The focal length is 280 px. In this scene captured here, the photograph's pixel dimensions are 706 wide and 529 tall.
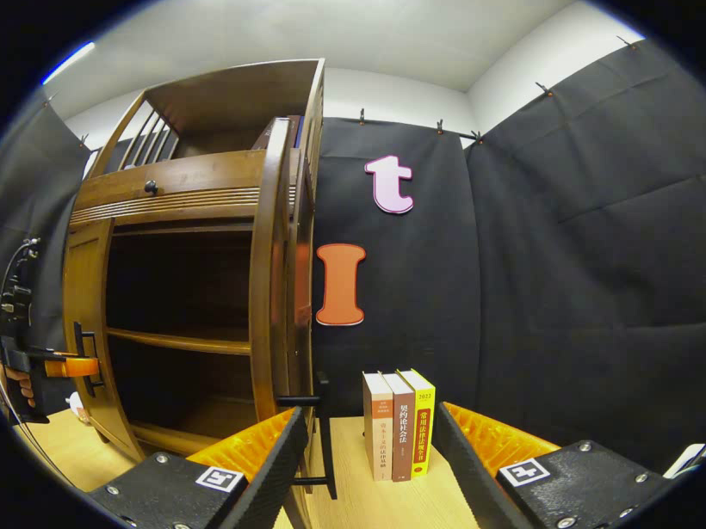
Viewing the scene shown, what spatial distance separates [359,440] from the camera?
0.668 meters

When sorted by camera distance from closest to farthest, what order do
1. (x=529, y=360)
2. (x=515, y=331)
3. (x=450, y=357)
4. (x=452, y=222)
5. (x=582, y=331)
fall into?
1. (x=582, y=331)
2. (x=529, y=360)
3. (x=515, y=331)
4. (x=450, y=357)
5. (x=452, y=222)

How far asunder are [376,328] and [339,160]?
0.775m

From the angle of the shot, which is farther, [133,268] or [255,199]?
[133,268]

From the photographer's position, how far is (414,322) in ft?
3.244

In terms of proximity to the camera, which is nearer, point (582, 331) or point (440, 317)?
point (582, 331)

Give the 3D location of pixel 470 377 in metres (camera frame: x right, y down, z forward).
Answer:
(0.471, 0.511, 0.951)

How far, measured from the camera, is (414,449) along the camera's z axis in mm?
447

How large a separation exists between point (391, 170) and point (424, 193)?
17.8 centimetres

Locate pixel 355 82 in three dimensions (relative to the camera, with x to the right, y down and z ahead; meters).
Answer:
(-0.009, -1.898, 2.004)

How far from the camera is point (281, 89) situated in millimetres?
723

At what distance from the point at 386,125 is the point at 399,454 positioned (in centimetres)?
145.5

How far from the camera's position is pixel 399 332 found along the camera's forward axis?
97.7 cm

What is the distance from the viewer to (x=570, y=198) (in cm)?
67.2

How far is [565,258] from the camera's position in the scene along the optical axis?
0.683 metres

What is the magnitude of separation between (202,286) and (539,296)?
112.5cm

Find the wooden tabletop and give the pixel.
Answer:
[374, 524]

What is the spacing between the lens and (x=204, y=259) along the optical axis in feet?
2.742
